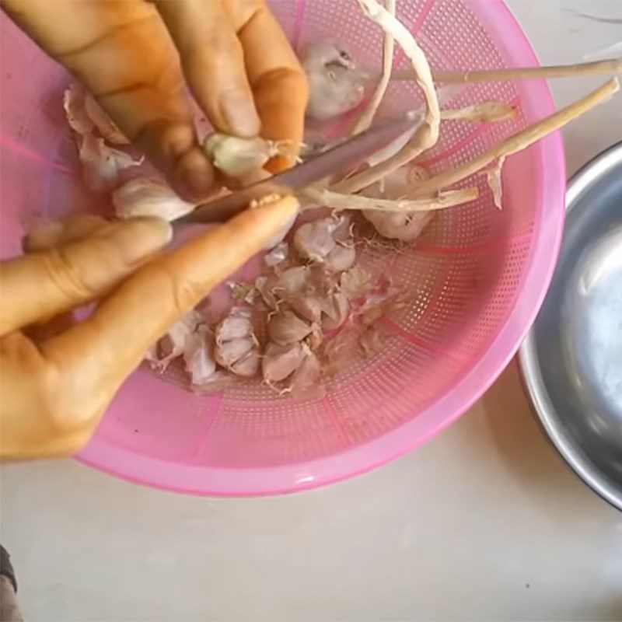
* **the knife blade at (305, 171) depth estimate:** 411 mm.
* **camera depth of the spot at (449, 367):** 476 mm.
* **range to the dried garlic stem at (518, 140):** 428 mm.
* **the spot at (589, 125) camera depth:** 519 mm.
